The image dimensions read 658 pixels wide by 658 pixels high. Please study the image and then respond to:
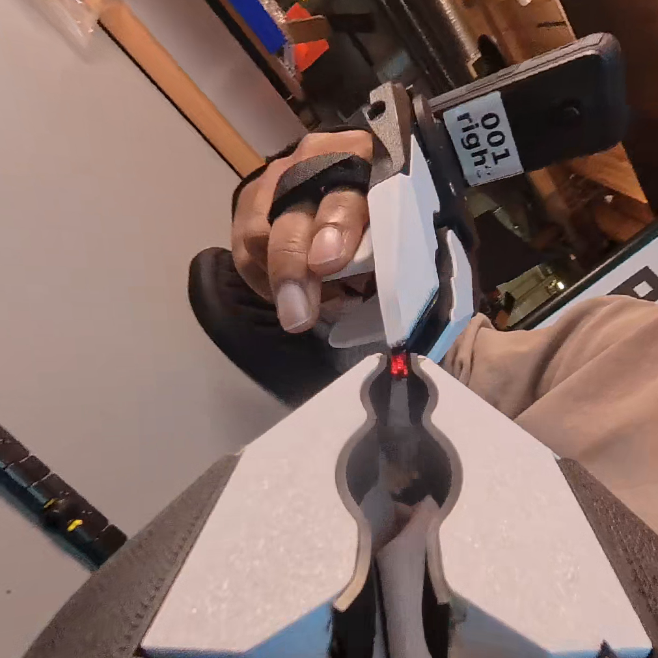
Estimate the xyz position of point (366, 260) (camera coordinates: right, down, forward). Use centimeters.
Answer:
(1.5, -2.1, 18.4)

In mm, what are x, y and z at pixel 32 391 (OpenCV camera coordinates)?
(-101, 25, 201)

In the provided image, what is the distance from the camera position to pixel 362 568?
0.070 metres

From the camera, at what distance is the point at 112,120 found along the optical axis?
46.7cm

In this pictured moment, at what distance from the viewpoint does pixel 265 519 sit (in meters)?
0.081

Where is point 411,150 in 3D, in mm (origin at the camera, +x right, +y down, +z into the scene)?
(33, -63, 203)

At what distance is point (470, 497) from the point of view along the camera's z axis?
0.267ft

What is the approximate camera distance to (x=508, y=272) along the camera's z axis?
1277mm

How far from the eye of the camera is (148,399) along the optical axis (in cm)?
24.7

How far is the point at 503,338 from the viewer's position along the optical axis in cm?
41.8

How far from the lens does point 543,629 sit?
2.28 inches

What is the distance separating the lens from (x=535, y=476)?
8.5cm
